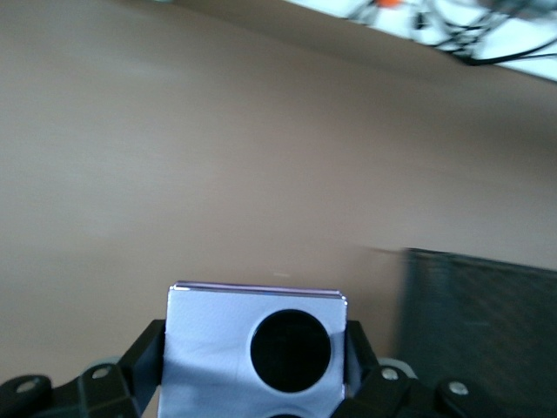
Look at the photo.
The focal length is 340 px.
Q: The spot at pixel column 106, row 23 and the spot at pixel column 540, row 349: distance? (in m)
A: Approx. 0.618 meters
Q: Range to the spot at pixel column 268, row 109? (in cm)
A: Approx. 37.3 centimeters
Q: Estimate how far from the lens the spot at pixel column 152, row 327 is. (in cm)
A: Approx. 14.2 centimeters
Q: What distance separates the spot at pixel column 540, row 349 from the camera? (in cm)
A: Approx. 40.1 centimeters
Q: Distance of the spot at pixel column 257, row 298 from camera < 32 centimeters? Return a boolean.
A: True
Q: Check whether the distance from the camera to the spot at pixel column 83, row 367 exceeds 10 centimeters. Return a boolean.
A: True
